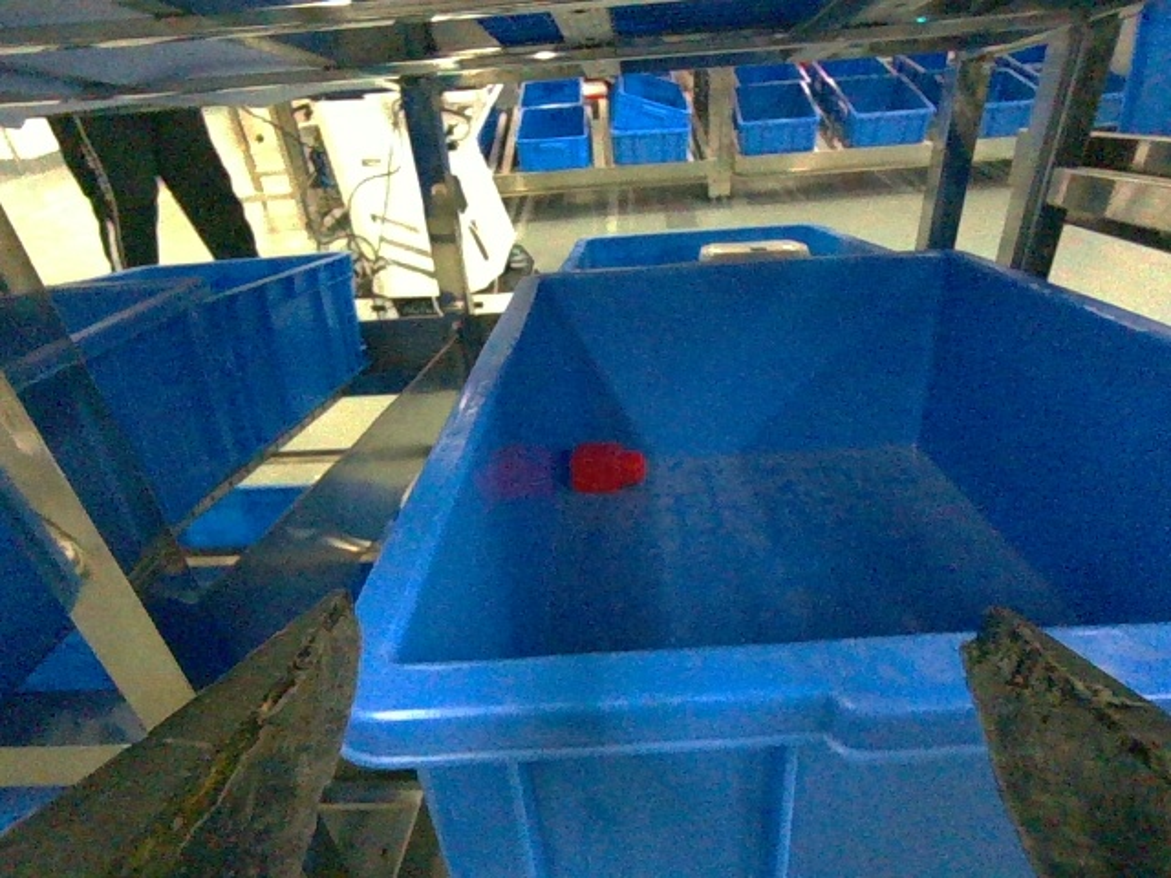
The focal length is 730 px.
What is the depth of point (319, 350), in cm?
87.5
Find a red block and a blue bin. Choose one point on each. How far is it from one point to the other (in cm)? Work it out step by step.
Red block: pixel (608, 467), depth ≈ 61.0 cm
Blue bin: pixel (771, 695), depth ≈ 16.2 cm
Difference in the image plane ≈ 5.3 cm
Depth difference = 61.0 − 16.2 = 44.8 cm
Distance = √(difference in the image plane² + depth difference²) = √(5.3² + 44.8²) = 45.1 cm
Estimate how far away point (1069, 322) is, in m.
0.446
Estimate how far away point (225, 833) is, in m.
0.069
